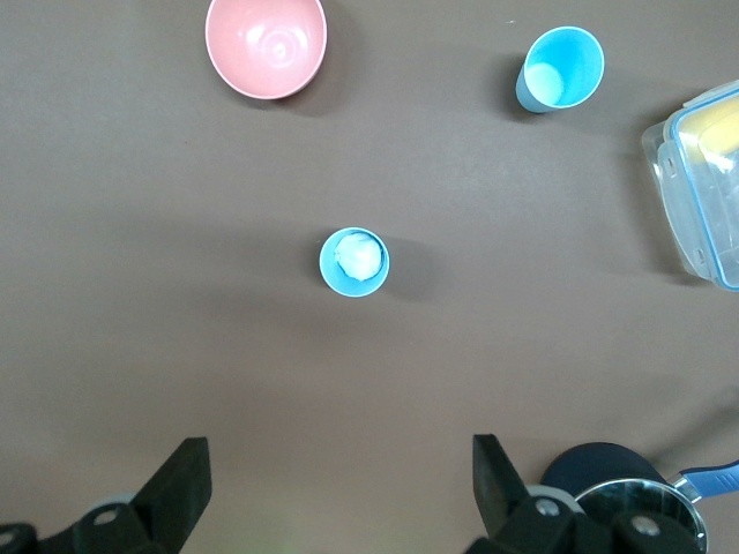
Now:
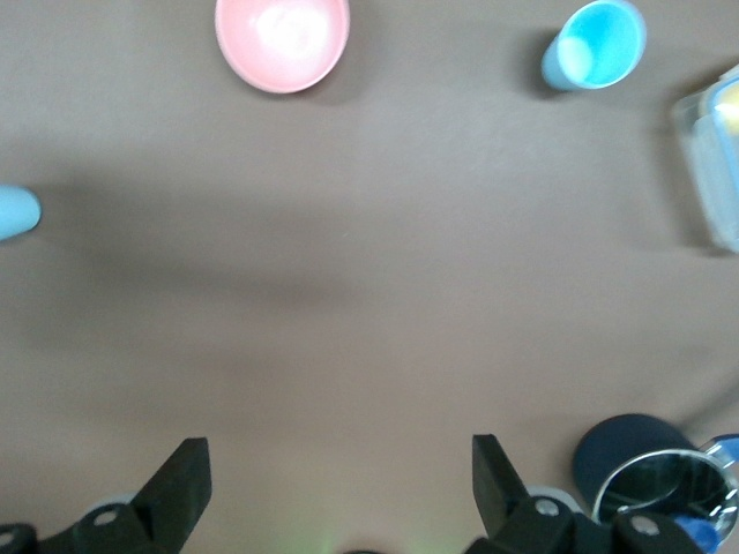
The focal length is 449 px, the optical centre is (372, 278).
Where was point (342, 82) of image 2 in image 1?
[323, 95]
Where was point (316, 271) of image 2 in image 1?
[289, 276]
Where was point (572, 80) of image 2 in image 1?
[539, 101]
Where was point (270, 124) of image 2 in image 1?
[254, 131]
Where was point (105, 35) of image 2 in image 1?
[107, 41]
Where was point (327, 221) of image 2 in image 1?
[302, 226]
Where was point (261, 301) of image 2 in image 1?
[233, 303]
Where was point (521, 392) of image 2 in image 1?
[488, 412]
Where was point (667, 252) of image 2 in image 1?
[637, 277]
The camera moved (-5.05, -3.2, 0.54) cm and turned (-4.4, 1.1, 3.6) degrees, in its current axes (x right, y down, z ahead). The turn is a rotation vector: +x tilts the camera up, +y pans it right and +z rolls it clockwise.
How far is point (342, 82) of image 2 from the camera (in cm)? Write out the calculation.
Same point in image 1: (323, 95)
Lens distortion: small
Corrected for the turn = (323, 95) rotated by (4.4, -1.1, -3.6) degrees = (299, 57)
Disparity in x = 299 - 342 = -43 px
Pixels from centre = 299 - 372 = -73 px
Depth = (focal length * move right - pixels from centre * move ahead) / disparity = (449 * (-5.05) - (-73) * 0.54) / (-43) = (-2267.45 - (-39.42)) / (-43) = -2228.03 / (-43) = 51.8 cm
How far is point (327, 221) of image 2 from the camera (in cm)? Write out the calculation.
Same point in image 1: (302, 226)
Lens distortion: small
Corrected for the turn = (302, 226) rotated by (4.4, -1.1, -3.6) degrees = (288, 195)
Disparity in x = 288 - 327 = -39 px
Pixels from centre = 288 - 372 = -84 px
Depth = (focal length * move right - pixels from centre * move ahead) / disparity = (449 * (-5.05) - (-84) * 0.54) / (-39) = (-2267.45 - (-45.36)) / (-39) = -2222.09 / (-39) = 57.0 cm
